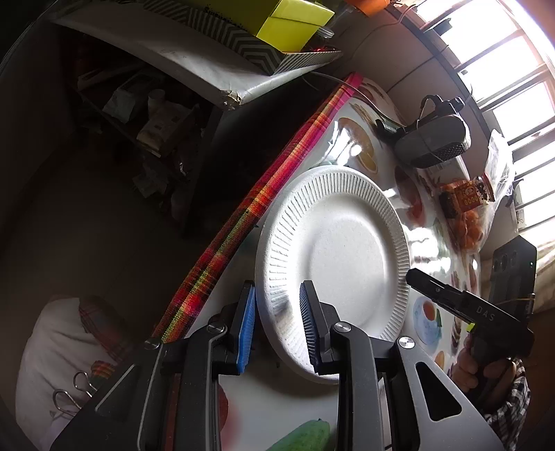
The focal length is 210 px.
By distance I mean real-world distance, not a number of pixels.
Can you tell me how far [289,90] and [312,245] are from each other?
1.159 ft

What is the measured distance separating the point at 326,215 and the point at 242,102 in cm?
14.1

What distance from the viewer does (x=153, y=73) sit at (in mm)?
352

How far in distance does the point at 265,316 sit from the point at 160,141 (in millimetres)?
390

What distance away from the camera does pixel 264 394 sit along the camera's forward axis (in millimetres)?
112

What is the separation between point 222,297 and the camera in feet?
0.40

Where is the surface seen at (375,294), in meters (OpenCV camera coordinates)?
(0.091, 0.056, 0.173)

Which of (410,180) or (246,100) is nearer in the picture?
(246,100)

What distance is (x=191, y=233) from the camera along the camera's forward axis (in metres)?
0.70

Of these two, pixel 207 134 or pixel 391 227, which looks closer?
pixel 391 227

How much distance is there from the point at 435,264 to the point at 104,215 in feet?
2.97

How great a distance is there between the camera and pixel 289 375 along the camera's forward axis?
0.405ft

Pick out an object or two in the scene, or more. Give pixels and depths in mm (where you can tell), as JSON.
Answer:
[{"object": "white plate", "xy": [333, 264], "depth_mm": 155}, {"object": "barred window", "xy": [500, 69]}]

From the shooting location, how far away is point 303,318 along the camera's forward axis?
0.335ft

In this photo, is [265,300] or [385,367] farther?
[265,300]

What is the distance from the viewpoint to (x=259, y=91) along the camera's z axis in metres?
0.20

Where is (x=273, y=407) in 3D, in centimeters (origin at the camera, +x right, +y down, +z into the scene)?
(-0.1, 12.1, 11.1)

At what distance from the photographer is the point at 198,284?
0.12m
